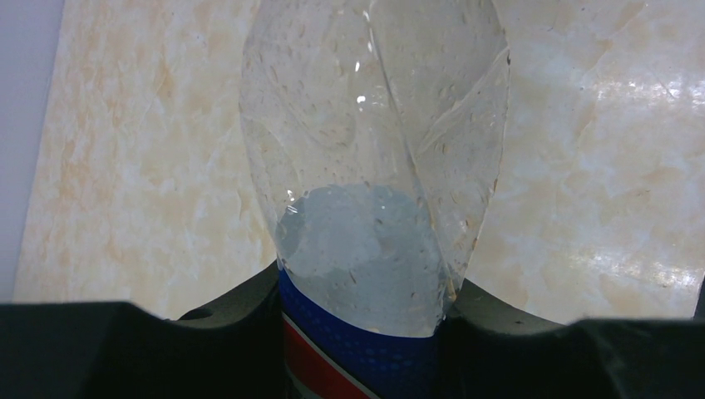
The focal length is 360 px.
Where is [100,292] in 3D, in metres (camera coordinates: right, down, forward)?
(-0.295, 0.106, 0.407)

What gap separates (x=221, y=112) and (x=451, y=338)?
1.027 feet

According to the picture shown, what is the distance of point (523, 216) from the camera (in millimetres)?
212

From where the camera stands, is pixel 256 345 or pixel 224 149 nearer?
pixel 256 345

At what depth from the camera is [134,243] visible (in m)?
0.38

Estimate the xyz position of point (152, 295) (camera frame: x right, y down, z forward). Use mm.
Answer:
(-210, 98, 363)

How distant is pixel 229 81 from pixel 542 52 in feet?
0.85

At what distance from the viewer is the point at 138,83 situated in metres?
0.40

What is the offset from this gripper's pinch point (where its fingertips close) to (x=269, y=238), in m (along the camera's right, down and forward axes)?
(-0.073, 0.013, 0.149)

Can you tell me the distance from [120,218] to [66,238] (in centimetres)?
11.7

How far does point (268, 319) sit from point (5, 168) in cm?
60.6

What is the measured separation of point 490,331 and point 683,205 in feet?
0.61

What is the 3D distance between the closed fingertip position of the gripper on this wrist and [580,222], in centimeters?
13.4

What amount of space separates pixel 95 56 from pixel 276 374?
525 mm

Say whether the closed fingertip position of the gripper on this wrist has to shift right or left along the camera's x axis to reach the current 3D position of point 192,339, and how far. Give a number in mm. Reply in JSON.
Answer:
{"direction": "left", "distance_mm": 20}

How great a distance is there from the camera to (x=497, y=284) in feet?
0.71

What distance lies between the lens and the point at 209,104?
343mm

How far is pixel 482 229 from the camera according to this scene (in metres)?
0.22

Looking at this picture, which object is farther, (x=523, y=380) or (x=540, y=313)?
(x=540, y=313)

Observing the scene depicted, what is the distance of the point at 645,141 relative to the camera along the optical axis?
18.8 centimetres

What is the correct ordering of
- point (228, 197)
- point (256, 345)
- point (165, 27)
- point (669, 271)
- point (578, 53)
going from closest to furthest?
point (256, 345), point (669, 271), point (578, 53), point (228, 197), point (165, 27)

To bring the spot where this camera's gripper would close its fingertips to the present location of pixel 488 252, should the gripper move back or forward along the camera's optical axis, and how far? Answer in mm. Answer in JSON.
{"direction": "forward", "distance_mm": 71}

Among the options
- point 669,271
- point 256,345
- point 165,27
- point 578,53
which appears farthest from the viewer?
point 165,27

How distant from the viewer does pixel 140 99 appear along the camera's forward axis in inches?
15.52

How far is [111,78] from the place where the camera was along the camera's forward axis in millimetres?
422

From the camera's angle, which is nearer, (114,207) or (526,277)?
(526,277)

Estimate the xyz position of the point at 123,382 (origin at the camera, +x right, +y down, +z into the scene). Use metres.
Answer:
(-0.022, 0.017, 0.033)
